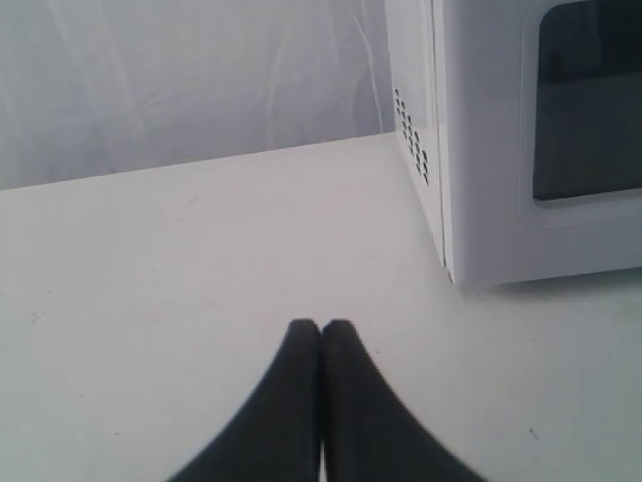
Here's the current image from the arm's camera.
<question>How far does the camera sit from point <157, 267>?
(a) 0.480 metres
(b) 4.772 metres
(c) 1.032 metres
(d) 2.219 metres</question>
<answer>a</answer>
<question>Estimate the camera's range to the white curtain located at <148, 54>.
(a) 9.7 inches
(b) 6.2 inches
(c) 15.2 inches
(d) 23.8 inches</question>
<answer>d</answer>
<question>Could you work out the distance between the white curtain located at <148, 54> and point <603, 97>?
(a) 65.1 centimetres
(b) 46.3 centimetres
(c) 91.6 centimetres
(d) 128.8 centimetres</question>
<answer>b</answer>
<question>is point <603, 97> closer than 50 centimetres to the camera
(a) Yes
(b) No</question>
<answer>a</answer>
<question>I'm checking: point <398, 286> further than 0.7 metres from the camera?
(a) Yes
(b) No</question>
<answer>b</answer>
